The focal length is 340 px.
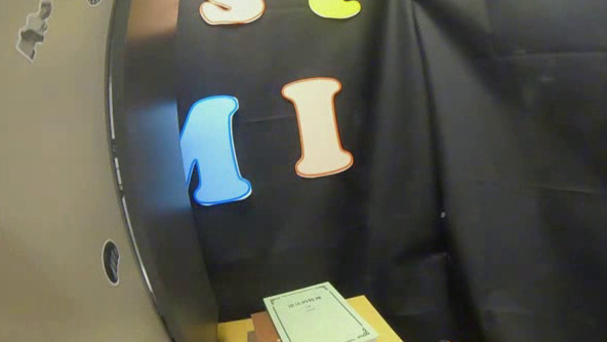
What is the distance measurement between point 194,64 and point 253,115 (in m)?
0.22

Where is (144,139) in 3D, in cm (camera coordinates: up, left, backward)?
(5.4, 21.4, -40.0)

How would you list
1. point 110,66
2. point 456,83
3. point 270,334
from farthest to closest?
point 456,83 → point 270,334 → point 110,66

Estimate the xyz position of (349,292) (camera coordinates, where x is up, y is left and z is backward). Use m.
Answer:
(-0.403, -0.128, -0.895)

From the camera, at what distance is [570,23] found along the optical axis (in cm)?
49.0

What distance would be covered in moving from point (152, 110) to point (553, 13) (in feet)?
2.83

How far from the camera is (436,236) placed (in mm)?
838

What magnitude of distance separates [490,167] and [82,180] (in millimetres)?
806

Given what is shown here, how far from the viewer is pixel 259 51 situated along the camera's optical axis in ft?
2.71

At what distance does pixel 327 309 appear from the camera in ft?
1.99

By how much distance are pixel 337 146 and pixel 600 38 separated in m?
0.75

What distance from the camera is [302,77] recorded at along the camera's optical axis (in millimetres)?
871

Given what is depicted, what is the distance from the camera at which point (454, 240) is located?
0.79 meters

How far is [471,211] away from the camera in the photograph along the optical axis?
0.76 meters

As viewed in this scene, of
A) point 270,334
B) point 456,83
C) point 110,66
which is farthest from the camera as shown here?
point 456,83

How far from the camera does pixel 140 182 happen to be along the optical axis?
36.7cm

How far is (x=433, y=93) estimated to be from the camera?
82.4 centimetres

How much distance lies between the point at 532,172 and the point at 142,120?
77.7cm

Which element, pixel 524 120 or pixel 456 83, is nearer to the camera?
pixel 524 120

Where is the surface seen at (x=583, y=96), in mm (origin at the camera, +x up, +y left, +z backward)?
(218, -592, -502)

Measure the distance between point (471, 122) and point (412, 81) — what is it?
21.1 centimetres

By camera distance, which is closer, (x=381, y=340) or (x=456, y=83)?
(x=381, y=340)

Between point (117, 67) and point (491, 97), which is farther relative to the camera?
point (491, 97)
